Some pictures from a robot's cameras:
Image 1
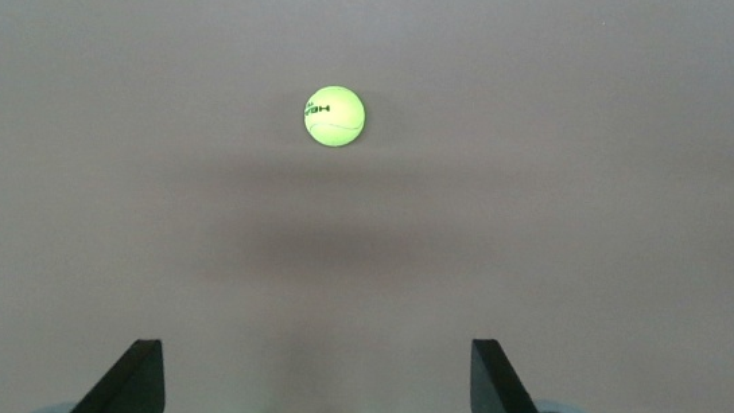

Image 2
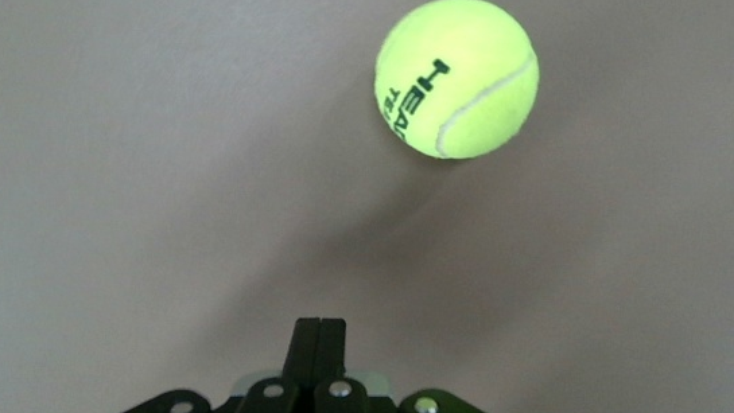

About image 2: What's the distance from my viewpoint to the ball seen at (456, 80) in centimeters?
About 18.9cm.
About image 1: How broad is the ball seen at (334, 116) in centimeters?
About 6.6cm.
